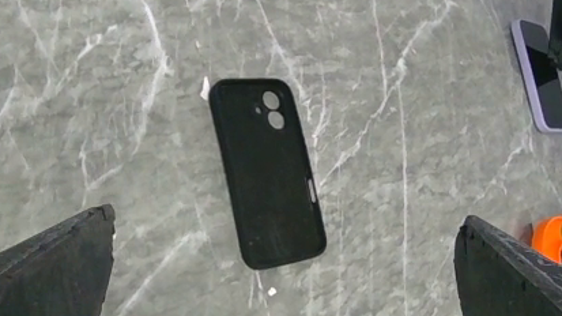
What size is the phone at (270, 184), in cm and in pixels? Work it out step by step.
Real span ≈ 15.3 cm
Edges: (249, 80), (287, 264)
Span in pixels = sqrt((287 - 249)^2 + (264 - 80)^2) = 188 px
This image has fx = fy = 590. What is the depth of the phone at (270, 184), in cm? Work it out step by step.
Depth = focal length * real span / span in pixels = 590 * 15.3 / 188 = 48.0 cm
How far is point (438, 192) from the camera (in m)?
0.59
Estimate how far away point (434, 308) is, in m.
0.54
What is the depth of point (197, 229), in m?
0.43
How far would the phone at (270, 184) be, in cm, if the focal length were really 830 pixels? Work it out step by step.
Depth = focal length * real span / span in pixels = 830 * 15.3 / 188 = 67.5 cm
